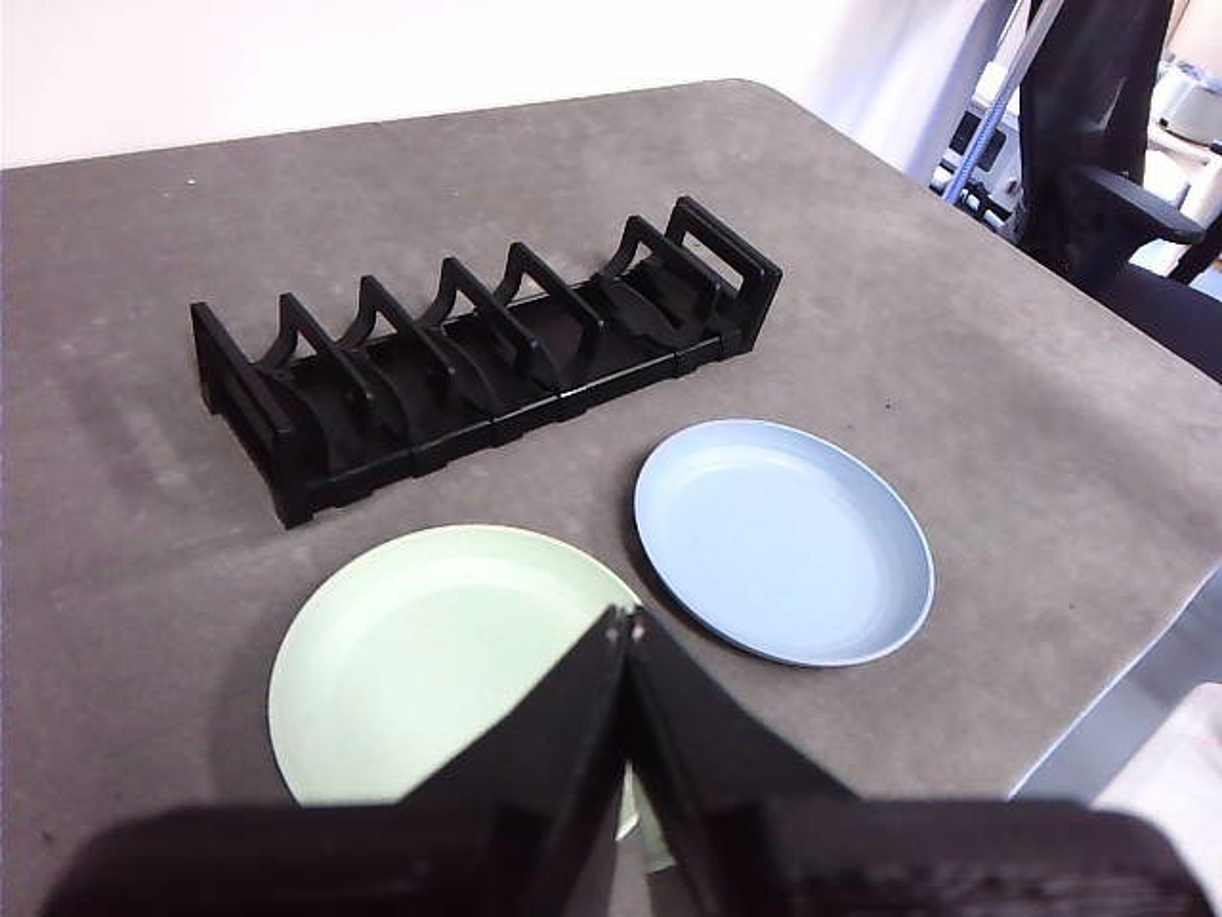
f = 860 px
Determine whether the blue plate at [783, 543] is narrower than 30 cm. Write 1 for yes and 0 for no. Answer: 1
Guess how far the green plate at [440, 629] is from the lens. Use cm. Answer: The depth is 47.7 cm.
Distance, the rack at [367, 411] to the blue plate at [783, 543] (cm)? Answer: Close to 27.9 cm.
